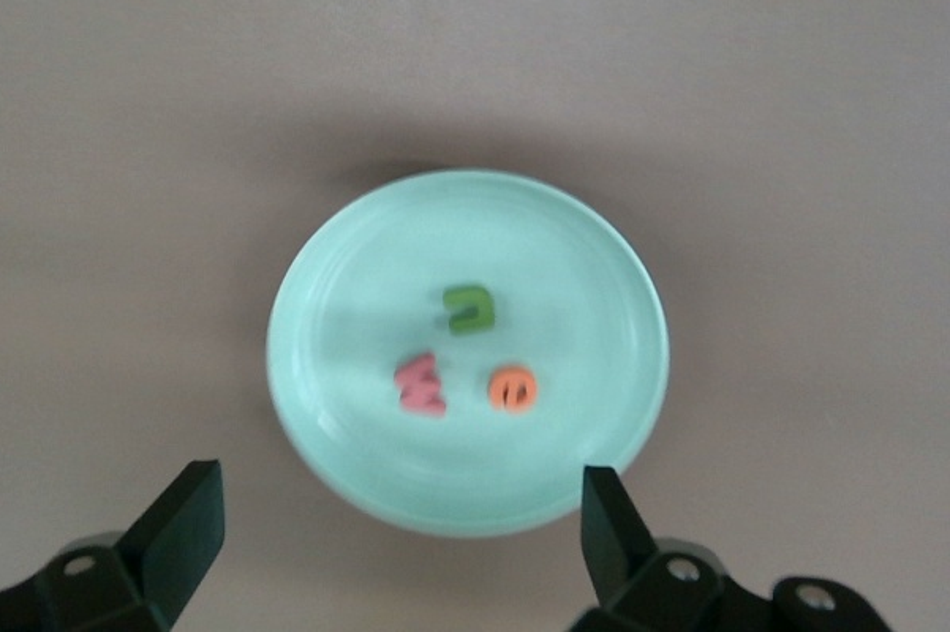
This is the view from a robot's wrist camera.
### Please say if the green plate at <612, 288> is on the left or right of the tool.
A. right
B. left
A

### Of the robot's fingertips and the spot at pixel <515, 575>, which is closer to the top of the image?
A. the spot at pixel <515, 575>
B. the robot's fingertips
B

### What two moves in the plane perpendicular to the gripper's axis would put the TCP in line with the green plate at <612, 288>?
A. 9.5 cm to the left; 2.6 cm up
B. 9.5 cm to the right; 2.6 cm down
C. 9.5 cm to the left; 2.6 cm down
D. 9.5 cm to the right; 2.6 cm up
D

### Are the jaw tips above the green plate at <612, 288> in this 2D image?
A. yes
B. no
B

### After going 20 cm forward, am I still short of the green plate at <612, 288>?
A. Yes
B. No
B

